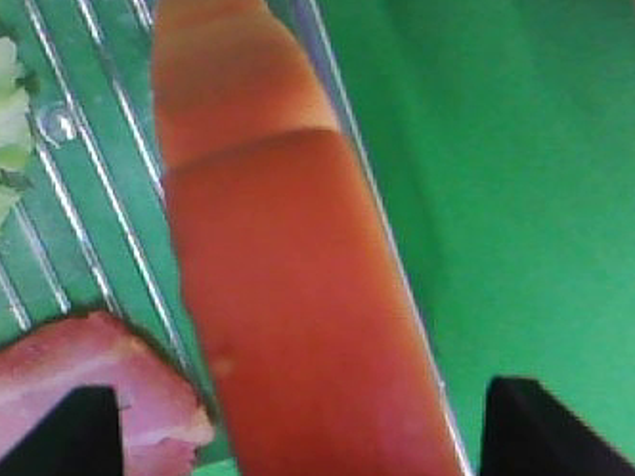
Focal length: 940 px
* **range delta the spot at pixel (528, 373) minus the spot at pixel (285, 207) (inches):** 5.8
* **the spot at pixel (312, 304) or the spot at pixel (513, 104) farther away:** spot at pixel (513, 104)
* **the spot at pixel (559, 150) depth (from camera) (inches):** 8.2
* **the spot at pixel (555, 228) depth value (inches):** 8.5
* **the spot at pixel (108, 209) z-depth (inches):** 8.5
